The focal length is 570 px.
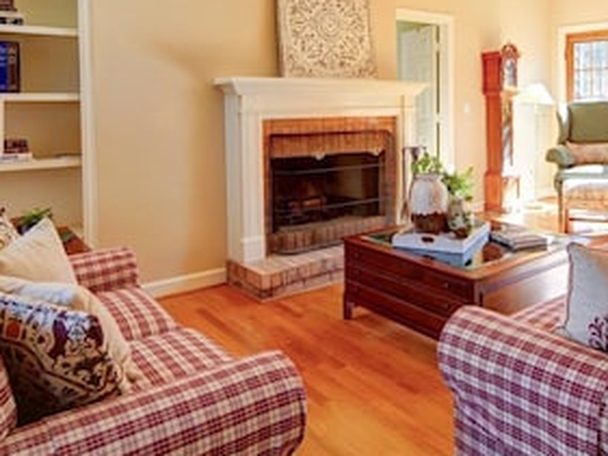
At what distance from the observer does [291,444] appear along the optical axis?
1.47m

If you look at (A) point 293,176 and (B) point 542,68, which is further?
(B) point 542,68

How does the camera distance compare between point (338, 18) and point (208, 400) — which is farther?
point (338, 18)

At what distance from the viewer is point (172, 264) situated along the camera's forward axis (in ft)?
12.5

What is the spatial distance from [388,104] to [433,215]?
1.63 metres

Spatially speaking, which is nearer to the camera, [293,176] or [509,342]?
[509,342]

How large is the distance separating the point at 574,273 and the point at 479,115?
172 inches

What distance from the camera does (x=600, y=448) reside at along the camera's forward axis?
4.36 feet

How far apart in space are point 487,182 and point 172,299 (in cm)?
326

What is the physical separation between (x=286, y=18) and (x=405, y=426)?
271 cm

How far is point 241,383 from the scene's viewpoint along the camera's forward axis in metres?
1.41

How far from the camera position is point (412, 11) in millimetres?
4960

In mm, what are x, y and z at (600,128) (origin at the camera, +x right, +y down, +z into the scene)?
(2804, -923, 4955)

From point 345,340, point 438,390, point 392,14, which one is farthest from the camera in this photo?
point 392,14

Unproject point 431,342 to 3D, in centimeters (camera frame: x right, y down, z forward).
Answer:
(65, 54, 291)

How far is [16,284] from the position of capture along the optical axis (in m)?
1.54

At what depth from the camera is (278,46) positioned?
3.89m

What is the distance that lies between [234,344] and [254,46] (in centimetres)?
194

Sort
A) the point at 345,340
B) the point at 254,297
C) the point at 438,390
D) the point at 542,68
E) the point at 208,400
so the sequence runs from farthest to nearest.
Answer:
the point at 542,68
the point at 254,297
the point at 345,340
the point at 438,390
the point at 208,400

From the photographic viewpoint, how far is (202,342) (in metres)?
1.97

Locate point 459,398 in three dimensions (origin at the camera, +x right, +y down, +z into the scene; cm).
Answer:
(46, 47, 170)

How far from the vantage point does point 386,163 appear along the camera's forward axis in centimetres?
432

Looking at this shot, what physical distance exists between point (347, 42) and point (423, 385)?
256cm
